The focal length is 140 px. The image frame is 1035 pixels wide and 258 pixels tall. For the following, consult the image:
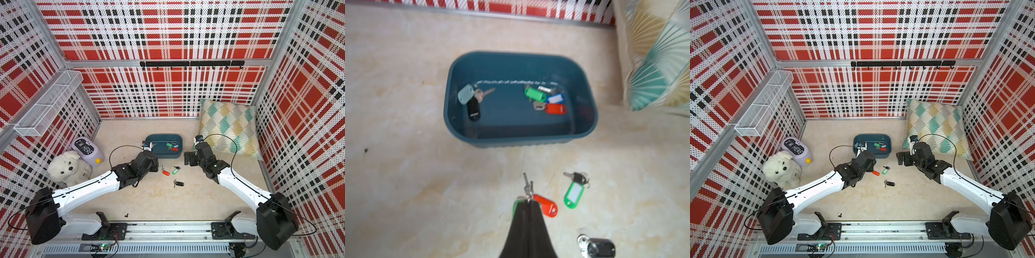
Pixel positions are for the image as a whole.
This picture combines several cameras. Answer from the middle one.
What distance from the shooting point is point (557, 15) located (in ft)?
1.55

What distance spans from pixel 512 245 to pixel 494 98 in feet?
0.88

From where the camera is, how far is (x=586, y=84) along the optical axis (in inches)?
10.49

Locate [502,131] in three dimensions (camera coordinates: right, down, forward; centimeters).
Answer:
(-2.7, 0.3, 28.0)

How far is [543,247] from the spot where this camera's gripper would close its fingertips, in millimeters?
37

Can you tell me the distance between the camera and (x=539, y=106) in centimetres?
30.6

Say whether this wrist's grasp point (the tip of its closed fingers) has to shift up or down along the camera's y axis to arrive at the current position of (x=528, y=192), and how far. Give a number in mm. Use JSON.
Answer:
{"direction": "down", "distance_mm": 51}

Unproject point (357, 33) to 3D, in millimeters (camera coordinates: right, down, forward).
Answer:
(-344, -194, 335)

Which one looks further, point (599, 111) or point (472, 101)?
point (599, 111)

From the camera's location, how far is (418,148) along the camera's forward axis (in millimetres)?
257

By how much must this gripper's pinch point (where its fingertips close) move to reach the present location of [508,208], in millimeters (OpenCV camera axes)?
(-20, 69, 139)

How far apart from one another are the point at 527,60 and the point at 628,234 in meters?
0.34

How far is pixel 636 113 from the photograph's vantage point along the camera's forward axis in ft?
1.09

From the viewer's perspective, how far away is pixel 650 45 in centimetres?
25.0

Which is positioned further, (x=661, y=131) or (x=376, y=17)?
(x=376, y=17)

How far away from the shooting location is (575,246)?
0.22 meters

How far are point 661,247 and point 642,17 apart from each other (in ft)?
1.31

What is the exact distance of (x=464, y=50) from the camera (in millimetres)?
350

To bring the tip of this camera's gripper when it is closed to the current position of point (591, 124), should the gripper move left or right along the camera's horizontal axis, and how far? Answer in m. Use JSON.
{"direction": "right", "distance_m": 0.123}

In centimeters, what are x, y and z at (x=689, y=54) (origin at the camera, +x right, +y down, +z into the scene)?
(28.3, -11.5, 21.9)

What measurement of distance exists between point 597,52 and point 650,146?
0.27m

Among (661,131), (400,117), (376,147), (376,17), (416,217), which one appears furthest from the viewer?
(376,17)

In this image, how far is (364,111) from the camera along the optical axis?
27.2 centimetres

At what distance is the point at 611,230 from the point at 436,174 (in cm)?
30.1

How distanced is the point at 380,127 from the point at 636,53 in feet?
1.60

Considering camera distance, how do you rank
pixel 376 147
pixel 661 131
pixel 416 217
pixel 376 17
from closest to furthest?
pixel 416 217 → pixel 376 147 → pixel 661 131 → pixel 376 17

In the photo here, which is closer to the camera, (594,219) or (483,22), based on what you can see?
(594,219)
